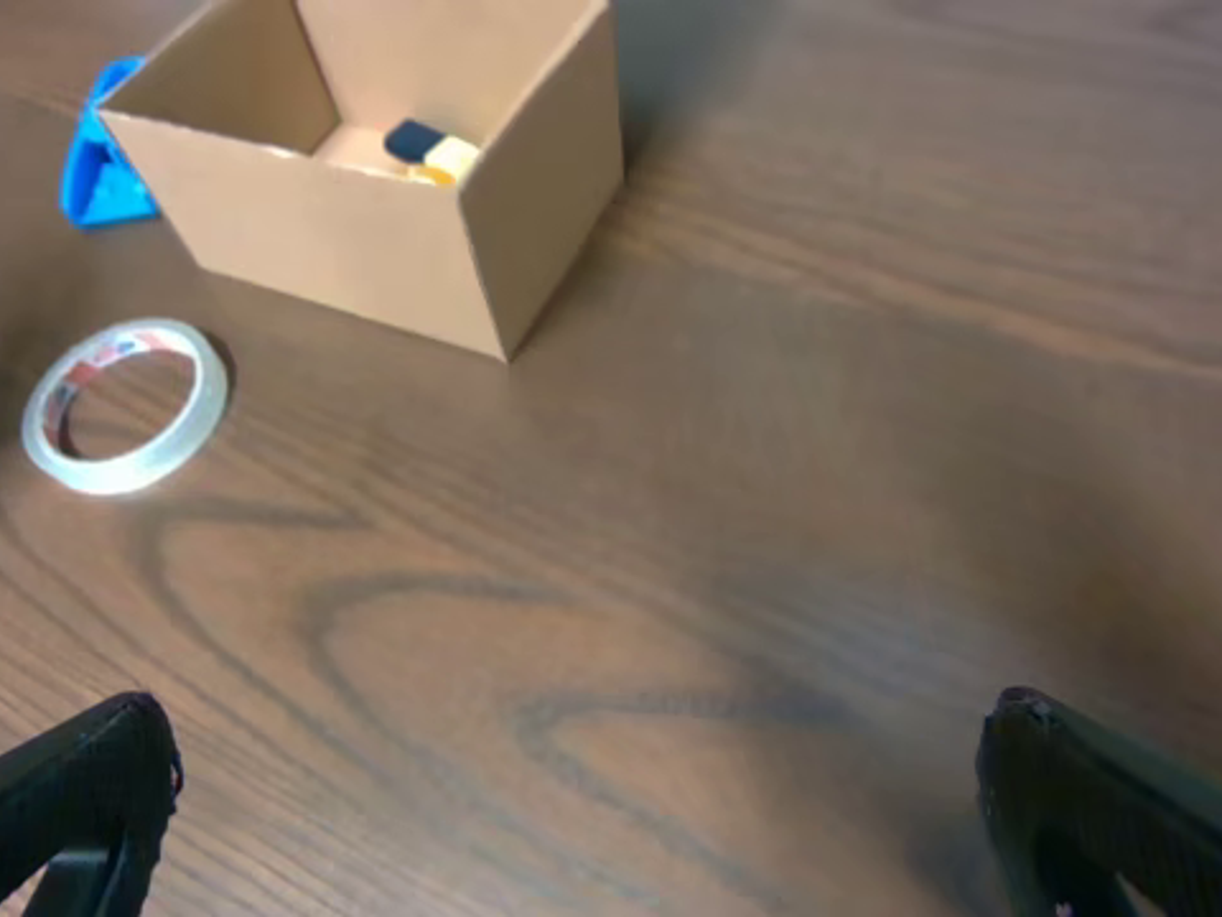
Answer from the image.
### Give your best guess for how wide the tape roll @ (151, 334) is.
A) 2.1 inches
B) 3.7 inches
B)

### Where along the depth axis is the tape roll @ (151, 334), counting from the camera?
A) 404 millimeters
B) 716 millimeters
A)

